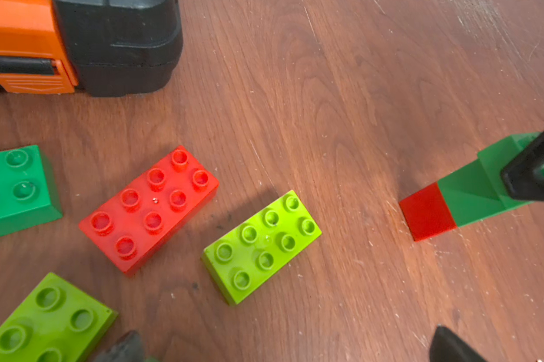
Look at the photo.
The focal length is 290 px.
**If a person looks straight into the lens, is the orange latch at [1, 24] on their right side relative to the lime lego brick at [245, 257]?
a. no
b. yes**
b

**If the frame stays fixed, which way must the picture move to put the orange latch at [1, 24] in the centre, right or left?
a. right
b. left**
a

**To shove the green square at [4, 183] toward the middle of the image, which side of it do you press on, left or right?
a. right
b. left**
b

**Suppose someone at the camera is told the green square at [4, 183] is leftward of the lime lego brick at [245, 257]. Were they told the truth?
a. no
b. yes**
b

